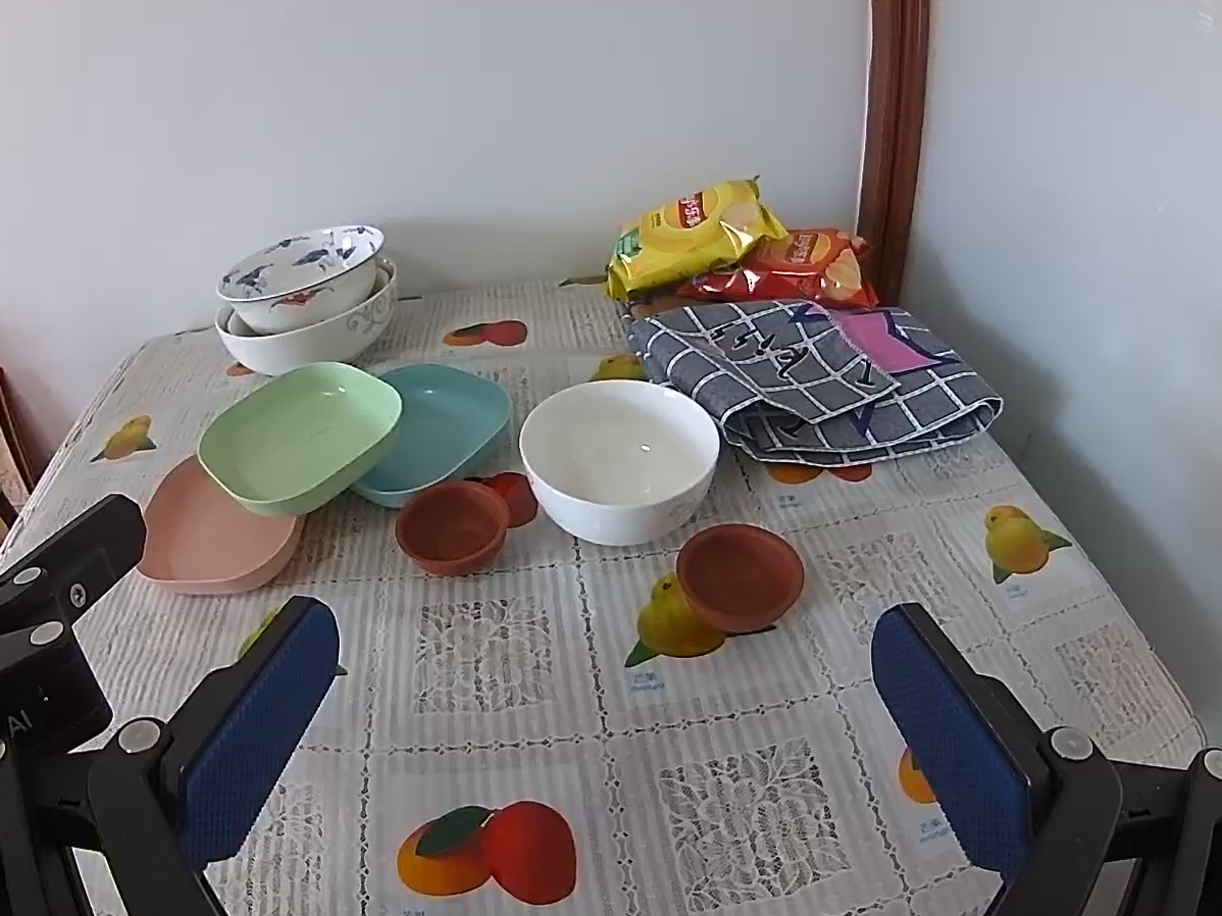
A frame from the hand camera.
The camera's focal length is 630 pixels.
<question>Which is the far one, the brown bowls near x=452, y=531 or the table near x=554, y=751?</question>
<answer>Probably the brown bowls.</answer>
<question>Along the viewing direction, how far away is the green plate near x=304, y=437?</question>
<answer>43.8cm or so.</answer>
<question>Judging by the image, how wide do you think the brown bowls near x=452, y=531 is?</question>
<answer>Somewhere near 7.0cm.</answer>
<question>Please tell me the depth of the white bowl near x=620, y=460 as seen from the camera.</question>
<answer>I'd estimate 43.1cm.</answer>
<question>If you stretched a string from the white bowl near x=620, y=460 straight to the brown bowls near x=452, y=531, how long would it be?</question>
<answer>Looks like 12.4cm.</answer>
